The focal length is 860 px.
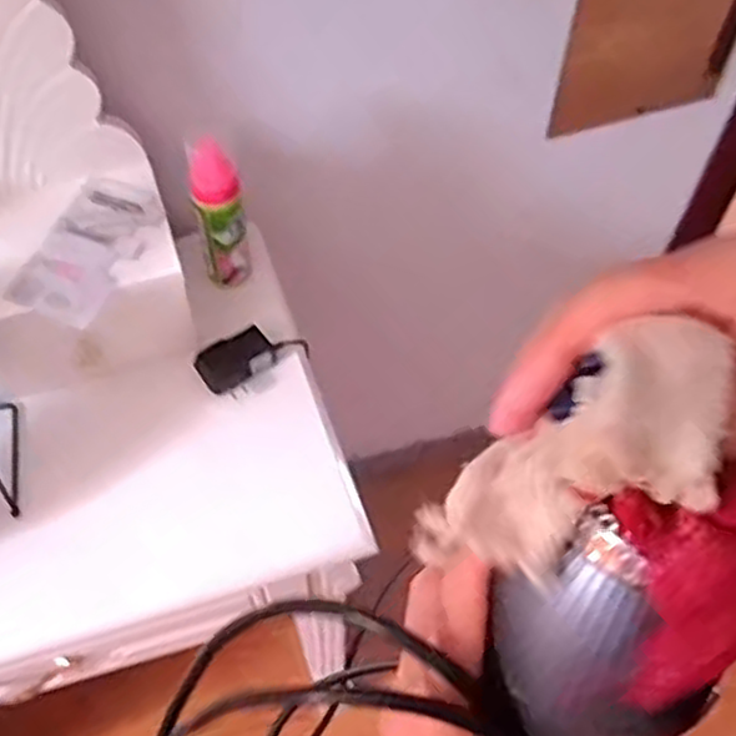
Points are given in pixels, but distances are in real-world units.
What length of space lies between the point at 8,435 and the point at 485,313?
0.550 m

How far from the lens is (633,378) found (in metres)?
0.246

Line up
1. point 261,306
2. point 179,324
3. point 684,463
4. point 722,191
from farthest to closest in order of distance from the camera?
1. point 722,191
2. point 261,306
3. point 179,324
4. point 684,463

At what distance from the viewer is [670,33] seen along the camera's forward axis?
1.623 meters

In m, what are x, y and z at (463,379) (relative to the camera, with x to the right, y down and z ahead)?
(0.112, 0.014, 1.036)

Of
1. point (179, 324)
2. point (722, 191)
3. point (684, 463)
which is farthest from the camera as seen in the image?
point (722, 191)

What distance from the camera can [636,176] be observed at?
945mm

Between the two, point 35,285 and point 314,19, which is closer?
point 35,285

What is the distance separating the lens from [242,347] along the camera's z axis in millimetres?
771

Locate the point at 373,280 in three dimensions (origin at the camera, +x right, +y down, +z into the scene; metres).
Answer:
(0.005, -0.098, 0.962)

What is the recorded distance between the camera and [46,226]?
0.718m

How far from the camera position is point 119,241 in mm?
696

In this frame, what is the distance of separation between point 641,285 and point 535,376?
4.1cm

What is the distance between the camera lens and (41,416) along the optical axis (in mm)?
748

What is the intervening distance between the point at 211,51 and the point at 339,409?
16.69 inches

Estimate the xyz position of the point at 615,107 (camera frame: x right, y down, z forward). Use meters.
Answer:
(0.471, -0.498, 1.701)

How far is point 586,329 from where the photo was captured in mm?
266

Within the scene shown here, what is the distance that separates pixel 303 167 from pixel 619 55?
103.0cm

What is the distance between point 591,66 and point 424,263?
91.2cm

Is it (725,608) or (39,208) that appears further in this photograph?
(39,208)

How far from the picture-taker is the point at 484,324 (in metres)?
1.023

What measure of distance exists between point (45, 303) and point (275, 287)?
23.4 cm

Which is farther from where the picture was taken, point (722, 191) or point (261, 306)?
point (722, 191)
